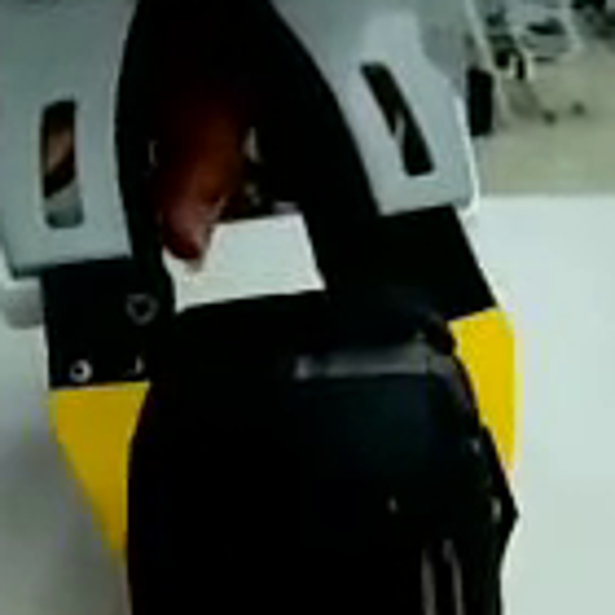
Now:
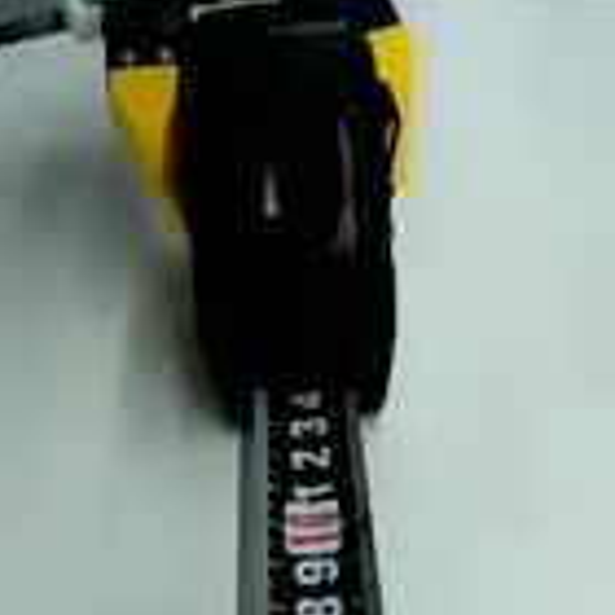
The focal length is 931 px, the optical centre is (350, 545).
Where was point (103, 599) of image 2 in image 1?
out of view
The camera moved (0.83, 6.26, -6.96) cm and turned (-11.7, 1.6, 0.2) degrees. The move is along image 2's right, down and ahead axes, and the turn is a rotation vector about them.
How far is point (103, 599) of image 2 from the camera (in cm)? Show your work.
In image 1: out of view, so can't triangulate
Depth ≈ 17.9 cm
